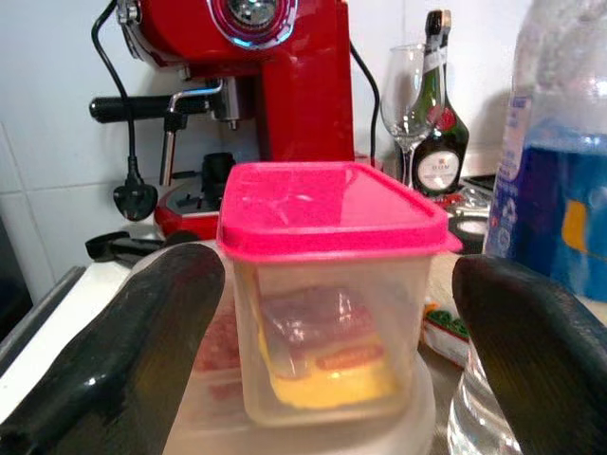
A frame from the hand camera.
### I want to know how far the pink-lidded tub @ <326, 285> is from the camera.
11.3 cm

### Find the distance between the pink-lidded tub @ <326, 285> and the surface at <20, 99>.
56.9 cm

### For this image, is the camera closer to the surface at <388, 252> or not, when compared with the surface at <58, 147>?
Yes

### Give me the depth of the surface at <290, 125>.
37.9 cm

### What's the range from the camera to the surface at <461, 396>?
14.4 cm

